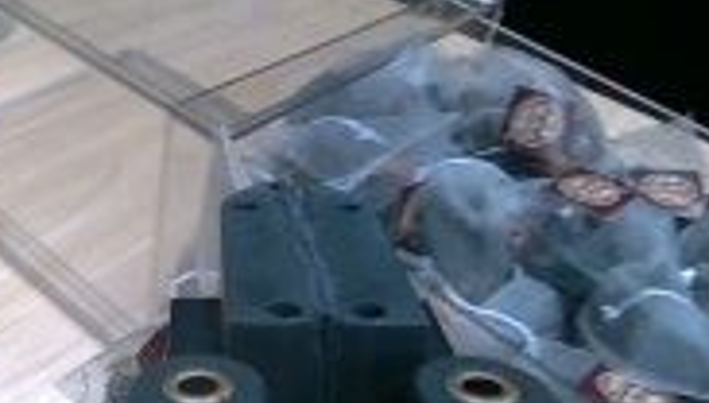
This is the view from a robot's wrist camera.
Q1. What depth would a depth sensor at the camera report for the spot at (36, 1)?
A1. 36.8 cm

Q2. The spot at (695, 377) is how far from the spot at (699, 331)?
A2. 1.2 cm

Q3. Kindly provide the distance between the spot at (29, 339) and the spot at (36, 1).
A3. 16.9 cm

